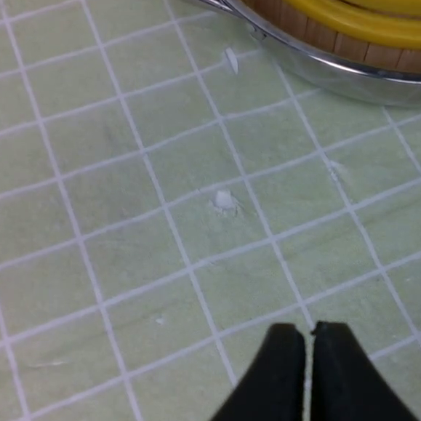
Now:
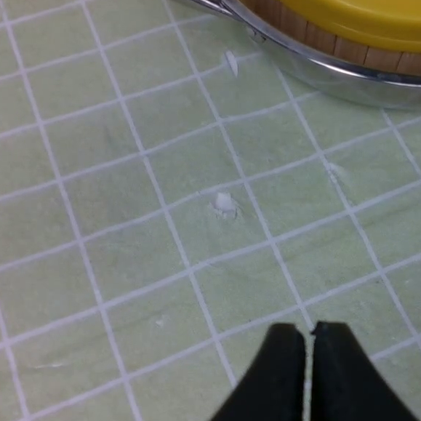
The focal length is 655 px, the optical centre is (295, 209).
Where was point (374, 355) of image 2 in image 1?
[374, 354]
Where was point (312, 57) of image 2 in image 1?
[312, 54]
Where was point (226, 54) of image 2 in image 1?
[226, 52]
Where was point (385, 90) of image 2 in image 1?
[385, 87]
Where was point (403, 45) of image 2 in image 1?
[403, 42]
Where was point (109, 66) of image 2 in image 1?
[109, 63]
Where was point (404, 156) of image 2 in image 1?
[405, 154]
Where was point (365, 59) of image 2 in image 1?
[365, 56]
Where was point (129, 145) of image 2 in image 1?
[129, 142]
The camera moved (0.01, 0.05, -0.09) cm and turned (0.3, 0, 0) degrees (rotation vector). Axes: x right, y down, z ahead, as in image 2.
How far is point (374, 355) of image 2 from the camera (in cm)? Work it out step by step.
Match in image 1: (374, 354)
Lens distortion: small
Corrected for the turn = (374, 354) rotated by (-0.3, 0, 0) degrees = (374, 358)
Parallax in y = 358 - 355 = 3 px, too small to triangulate
Depth ≈ 32.4 cm
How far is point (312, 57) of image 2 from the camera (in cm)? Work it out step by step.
Match in image 1: (312, 54)
Lens distortion: small
Corrected for the turn = (312, 54) rotated by (-0.3, 0, 0) degrees = (312, 58)
Parallax in y = 58 - 57 = 1 px, too small to triangulate
Depth ≈ 31.7 cm
